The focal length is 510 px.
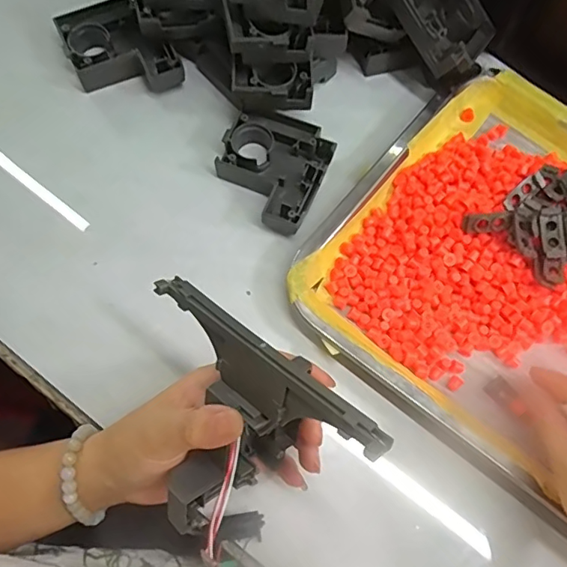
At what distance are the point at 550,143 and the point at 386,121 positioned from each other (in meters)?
0.127

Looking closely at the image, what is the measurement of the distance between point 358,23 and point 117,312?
0.266 meters

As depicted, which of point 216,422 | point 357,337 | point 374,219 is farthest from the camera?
point 374,219

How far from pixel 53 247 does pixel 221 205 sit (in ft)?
0.405

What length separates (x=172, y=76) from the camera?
1.345ft

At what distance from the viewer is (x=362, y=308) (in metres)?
0.350

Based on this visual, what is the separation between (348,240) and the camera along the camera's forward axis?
0.366 metres

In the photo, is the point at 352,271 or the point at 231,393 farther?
the point at 352,271

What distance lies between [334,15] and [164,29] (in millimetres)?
123

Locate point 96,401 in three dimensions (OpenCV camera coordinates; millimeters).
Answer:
(-123, 78, 333)

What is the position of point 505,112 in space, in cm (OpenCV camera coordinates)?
(17.7, -13.3, 41.9)

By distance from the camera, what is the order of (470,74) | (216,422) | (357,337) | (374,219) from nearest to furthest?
(216,422) < (357,337) < (374,219) < (470,74)

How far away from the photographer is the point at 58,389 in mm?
338

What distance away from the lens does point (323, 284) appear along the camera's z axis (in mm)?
358

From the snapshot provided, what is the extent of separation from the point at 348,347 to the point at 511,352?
0.375 ft

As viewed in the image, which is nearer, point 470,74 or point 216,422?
point 216,422

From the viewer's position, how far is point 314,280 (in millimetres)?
353

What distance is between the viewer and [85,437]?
0.943 feet

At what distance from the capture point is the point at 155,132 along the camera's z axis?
1.352 feet

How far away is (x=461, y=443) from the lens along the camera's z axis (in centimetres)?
30.9

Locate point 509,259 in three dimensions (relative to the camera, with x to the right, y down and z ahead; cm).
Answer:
(15.7, -1.5, 35.5)

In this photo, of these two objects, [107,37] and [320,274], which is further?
[107,37]

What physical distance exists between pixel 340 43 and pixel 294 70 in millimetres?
43
